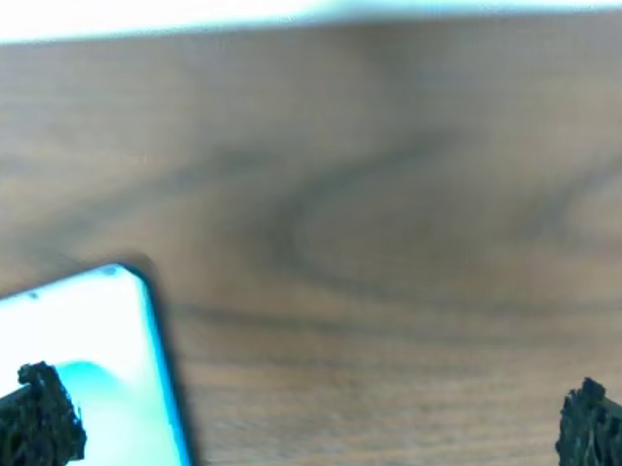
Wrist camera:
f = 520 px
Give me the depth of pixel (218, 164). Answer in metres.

Its depth is about 0.220 metres.

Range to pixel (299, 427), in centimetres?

19.1 centimetres from the camera.

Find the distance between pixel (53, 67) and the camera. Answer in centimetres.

Depth: 23.3 centimetres.

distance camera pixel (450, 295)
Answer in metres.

Depth: 0.205 metres.

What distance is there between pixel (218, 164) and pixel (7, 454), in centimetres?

~15.3 centimetres

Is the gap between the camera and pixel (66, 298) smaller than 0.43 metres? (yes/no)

Yes

